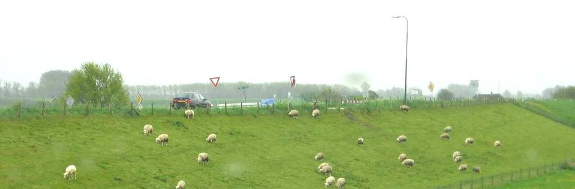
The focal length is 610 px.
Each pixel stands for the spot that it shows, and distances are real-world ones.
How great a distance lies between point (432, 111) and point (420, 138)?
16.0m

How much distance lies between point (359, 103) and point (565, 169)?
2451 cm

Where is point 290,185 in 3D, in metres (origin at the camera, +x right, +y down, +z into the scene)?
(0.19, 5.50, 36.41)

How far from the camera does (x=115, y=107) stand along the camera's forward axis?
147 ft

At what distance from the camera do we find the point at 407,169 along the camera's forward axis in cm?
4672

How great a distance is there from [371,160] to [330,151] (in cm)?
323

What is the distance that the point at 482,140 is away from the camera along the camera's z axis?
63531 mm

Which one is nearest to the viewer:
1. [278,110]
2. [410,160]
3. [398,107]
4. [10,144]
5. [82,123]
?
[10,144]

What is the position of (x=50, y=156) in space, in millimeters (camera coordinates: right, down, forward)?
(-12304, 3211, 31516)

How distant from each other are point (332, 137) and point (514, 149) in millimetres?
22282

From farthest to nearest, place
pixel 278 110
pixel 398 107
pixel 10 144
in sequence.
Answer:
1. pixel 398 107
2. pixel 278 110
3. pixel 10 144

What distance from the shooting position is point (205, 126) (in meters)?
45.0

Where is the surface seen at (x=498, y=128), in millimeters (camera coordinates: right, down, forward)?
(25326, 4036, 72625)

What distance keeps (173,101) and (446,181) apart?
78.8 feet

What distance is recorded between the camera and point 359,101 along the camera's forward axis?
70.6 meters

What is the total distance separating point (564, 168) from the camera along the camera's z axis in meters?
49.1

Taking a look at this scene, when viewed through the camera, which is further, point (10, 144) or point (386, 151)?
point (386, 151)

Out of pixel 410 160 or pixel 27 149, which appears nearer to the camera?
pixel 27 149

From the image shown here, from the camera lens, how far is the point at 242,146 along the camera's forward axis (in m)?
42.8

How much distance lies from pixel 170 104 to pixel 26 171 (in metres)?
18.5

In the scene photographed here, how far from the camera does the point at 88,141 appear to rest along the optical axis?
35.2m

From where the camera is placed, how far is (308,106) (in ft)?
194

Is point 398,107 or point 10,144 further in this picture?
point 398,107
